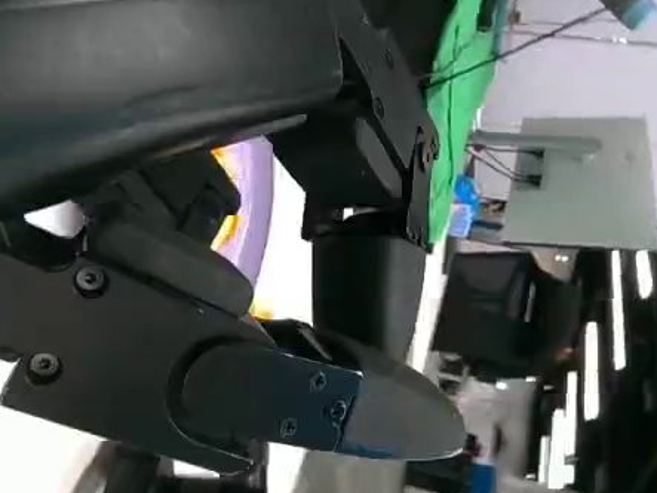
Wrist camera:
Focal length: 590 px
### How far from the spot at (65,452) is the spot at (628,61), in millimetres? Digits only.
2210

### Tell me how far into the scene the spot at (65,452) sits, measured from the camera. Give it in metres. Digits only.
0.310

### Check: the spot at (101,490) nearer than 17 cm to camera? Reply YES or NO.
NO

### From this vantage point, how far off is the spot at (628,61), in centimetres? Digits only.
200.9

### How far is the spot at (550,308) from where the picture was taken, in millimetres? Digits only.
2105

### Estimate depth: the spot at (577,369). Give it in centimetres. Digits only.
520.7

